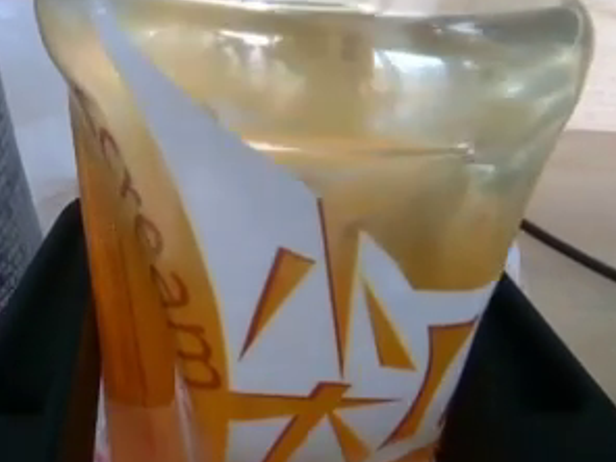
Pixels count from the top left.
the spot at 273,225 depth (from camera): 0.07 m
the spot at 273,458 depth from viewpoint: 0.08 m
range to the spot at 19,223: 0.16 m
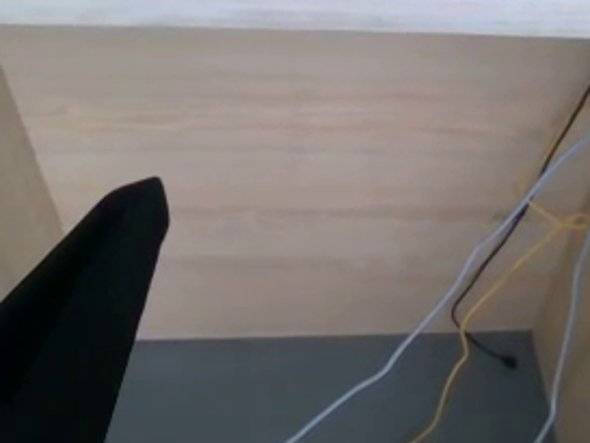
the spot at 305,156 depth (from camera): 0.92 m
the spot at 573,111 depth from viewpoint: 0.85 m
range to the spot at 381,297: 1.14 m
